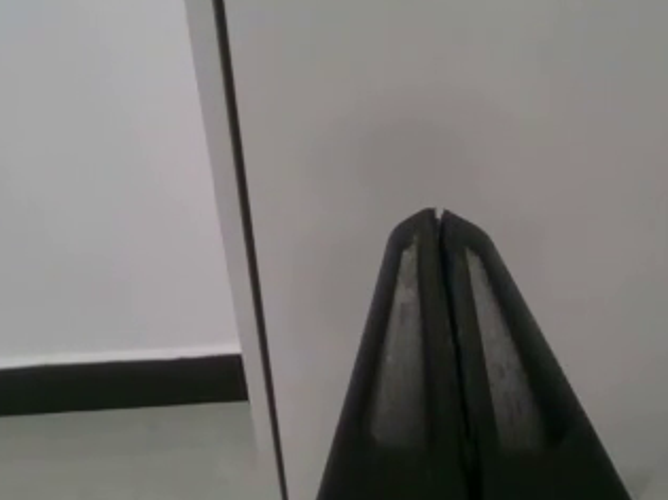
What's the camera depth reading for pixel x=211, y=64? Around 0.224 metres.
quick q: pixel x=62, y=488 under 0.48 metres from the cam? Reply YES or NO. NO
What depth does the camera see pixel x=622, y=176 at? About 0.271 metres from the camera.
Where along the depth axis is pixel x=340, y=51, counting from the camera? Around 0.229 metres.
